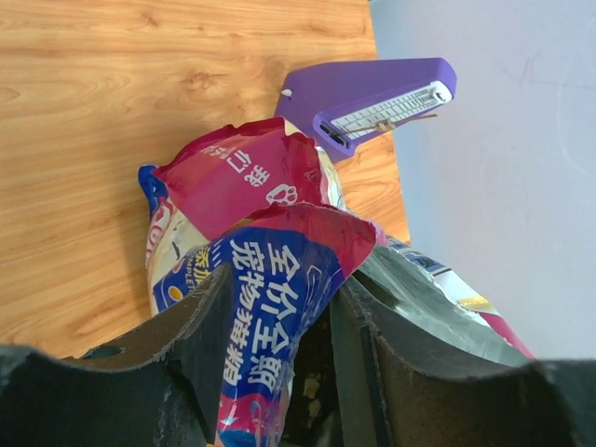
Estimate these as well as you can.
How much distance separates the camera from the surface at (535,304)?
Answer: 671 mm
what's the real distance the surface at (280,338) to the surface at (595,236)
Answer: 606 mm
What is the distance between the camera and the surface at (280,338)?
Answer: 167 mm
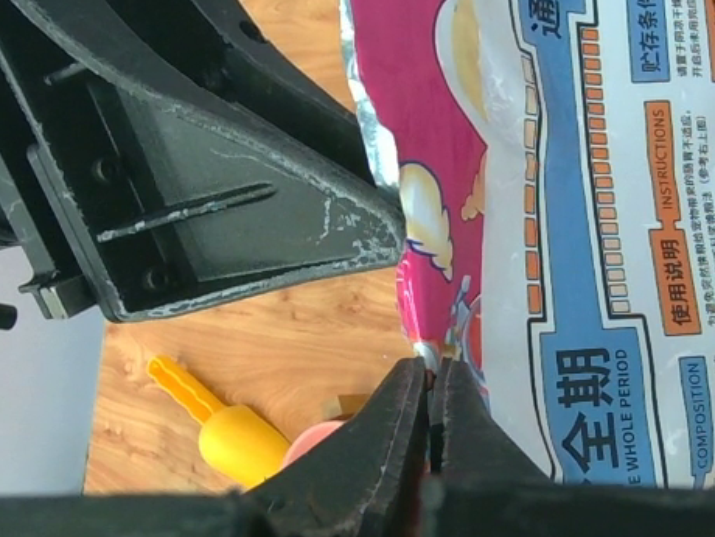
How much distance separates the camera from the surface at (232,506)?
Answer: 37 mm
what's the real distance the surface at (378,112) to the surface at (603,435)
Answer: 98 mm
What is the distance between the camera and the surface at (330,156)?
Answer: 180 mm
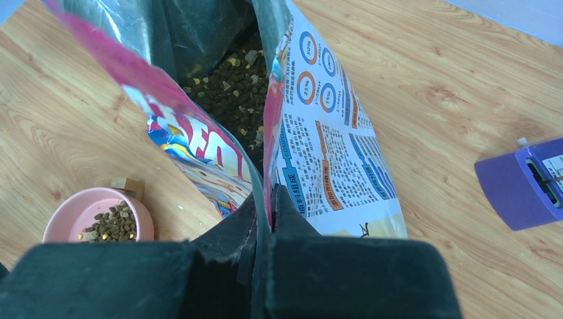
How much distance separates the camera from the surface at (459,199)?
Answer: 366 mm
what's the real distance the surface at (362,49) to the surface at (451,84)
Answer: 140 mm
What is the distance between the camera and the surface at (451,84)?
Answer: 409 mm
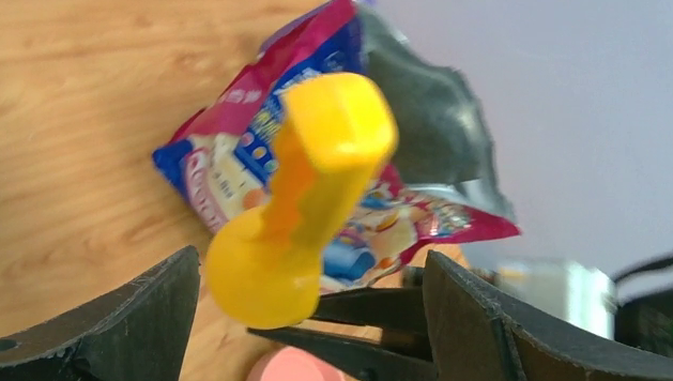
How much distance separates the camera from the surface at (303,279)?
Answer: 200 mm
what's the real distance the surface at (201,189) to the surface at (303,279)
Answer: 334 mm
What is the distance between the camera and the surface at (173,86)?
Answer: 606 mm
